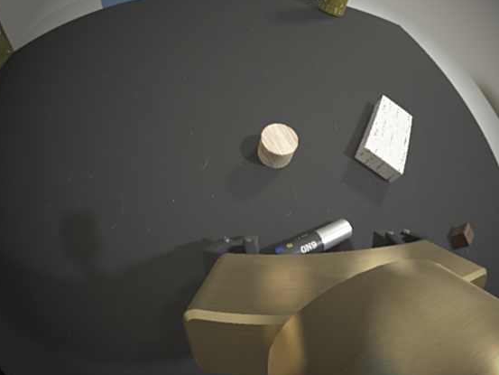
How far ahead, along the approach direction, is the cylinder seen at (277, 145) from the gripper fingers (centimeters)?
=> 2.3 centimeters along the approach axis.
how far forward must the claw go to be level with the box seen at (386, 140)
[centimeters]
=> 5.6 centimeters.
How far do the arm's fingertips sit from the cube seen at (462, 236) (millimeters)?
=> 202 millimeters in a straight line.
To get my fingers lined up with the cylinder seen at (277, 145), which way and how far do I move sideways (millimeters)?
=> My estimate is 32 millimeters to the left.
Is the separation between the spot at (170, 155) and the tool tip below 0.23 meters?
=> Yes.
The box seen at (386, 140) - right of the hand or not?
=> Yes.
